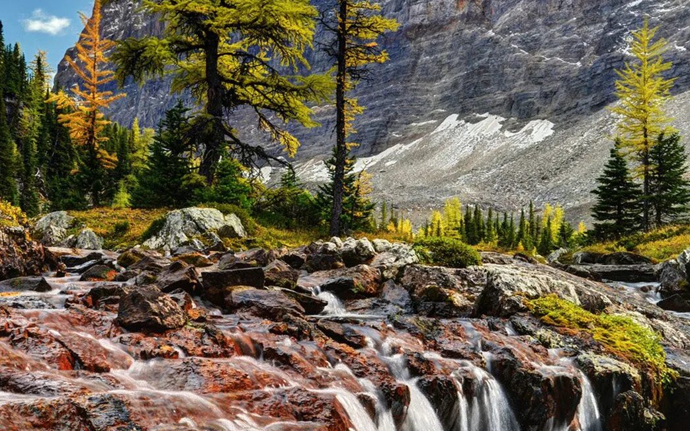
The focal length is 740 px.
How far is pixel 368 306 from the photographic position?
14.4m

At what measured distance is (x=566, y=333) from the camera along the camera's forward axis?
1318 cm

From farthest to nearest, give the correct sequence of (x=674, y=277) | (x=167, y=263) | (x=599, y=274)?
1. (x=599, y=274)
2. (x=674, y=277)
3. (x=167, y=263)

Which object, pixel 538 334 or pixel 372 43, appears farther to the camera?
pixel 372 43

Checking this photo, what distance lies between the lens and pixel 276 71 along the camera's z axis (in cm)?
2624

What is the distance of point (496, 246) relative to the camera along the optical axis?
49123mm

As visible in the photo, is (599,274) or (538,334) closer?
(538,334)

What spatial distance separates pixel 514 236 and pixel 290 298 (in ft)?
207

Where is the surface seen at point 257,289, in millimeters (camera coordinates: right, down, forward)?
(-1562, 1325, 13132)

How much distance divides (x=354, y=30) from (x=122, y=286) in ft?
48.3

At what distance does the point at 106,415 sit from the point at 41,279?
7.65m

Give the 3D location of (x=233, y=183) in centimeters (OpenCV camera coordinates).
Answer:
(-401, -115, 2631)

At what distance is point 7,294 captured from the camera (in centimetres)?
1258

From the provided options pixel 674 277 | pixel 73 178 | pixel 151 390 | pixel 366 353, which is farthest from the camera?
pixel 73 178

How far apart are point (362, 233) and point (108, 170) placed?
1249 inches

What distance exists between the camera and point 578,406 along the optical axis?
11250 mm

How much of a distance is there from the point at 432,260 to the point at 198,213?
6.99 m

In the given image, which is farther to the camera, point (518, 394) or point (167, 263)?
point (167, 263)

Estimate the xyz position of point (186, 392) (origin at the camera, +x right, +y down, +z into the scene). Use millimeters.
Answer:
(-1763, 1967, 8164)

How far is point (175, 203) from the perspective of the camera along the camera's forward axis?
27.3m

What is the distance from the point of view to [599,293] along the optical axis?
665 inches

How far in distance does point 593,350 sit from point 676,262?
13.3m

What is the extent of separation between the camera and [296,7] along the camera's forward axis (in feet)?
76.8
